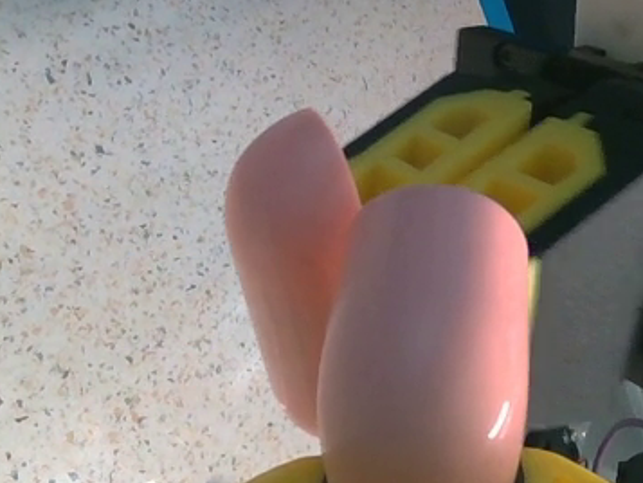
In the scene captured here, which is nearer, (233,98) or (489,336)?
(489,336)

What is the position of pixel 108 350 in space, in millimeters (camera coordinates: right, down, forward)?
(-80, 42, 280)

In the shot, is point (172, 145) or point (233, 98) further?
point (233, 98)

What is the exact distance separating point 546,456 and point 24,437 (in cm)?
21.7

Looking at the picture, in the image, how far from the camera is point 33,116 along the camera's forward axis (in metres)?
0.272

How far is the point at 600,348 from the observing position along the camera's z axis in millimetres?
125

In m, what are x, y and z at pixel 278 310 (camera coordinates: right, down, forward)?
(-0.005, 0.008, 0.087)

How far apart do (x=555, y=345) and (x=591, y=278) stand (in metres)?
0.013

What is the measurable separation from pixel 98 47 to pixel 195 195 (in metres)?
0.072

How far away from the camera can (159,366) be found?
29.6cm

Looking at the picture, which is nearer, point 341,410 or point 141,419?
point 341,410

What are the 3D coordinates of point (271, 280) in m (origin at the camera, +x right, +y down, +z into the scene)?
(-0.006, 0.005, 0.085)

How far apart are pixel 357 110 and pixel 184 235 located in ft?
0.504

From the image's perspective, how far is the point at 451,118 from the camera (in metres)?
0.139

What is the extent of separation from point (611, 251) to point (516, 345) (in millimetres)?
55

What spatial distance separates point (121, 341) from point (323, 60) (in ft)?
0.663

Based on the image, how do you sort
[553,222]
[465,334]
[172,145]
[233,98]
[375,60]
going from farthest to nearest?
[375,60]
[233,98]
[172,145]
[553,222]
[465,334]

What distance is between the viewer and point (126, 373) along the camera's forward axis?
285 millimetres

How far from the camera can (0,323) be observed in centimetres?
25.2

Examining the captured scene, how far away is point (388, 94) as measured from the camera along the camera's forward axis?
449 millimetres

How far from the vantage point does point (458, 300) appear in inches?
2.54

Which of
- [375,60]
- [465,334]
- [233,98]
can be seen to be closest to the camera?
[465,334]

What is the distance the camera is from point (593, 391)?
0.131 metres
